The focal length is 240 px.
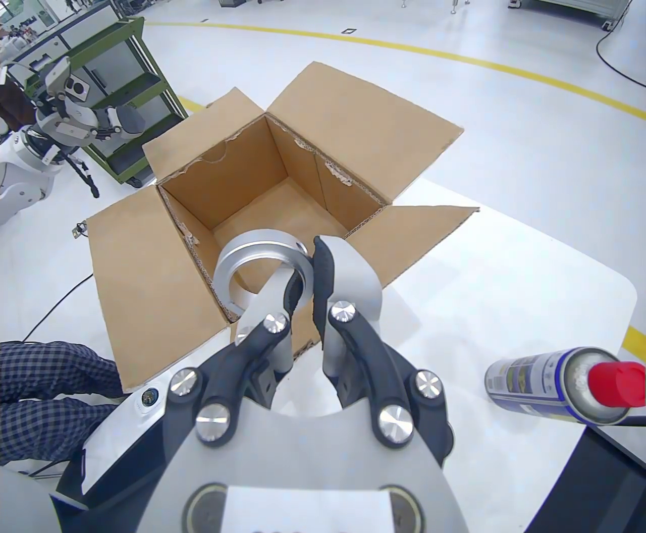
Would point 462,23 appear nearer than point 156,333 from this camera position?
No

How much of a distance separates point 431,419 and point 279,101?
0.479 meters

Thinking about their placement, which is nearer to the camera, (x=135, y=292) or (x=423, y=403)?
(x=423, y=403)

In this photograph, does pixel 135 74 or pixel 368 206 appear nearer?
pixel 368 206

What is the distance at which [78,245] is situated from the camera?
4.777ft

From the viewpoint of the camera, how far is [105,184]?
1.710m

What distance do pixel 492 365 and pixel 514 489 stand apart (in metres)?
0.148

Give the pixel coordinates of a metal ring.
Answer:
(253, 244)

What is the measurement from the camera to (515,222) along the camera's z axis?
1.320 feet

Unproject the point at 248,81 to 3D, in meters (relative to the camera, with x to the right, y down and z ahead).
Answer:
(-0.567, -1.552, 2.074)

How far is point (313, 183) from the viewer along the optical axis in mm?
453

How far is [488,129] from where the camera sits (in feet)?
4.359

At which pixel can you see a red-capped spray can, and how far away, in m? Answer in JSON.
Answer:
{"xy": [544, 382], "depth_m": 0.205}

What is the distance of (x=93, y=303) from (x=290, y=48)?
2.683 m

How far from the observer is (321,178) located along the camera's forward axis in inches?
15.83

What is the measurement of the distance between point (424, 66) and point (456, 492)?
7.767ft

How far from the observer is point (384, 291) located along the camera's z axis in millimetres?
405

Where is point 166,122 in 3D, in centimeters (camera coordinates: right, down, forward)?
(-102.6, -94.7, 164.8)

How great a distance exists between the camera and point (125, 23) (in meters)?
1.166
